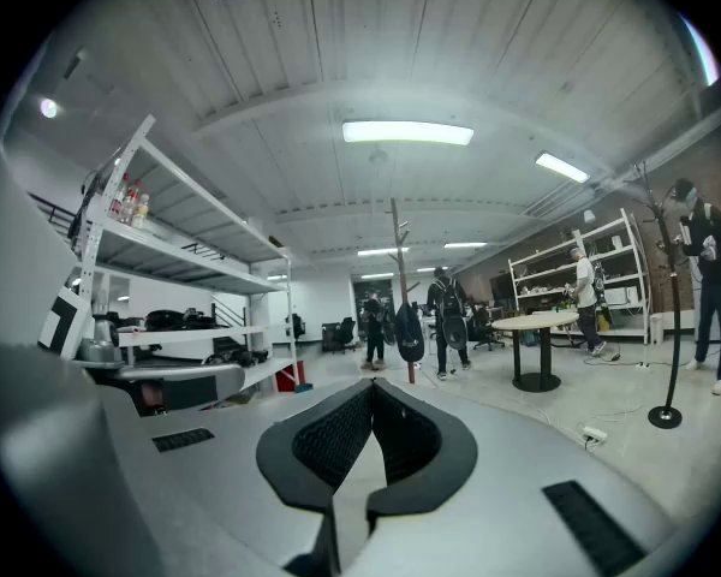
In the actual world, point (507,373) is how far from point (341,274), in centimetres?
481.1 centimetres
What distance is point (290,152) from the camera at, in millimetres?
1722 millimetres
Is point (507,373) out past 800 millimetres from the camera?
yes
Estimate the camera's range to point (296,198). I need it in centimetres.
259.0 centimetres
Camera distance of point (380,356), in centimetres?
353.7 centimetres
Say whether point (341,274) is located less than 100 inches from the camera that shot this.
no
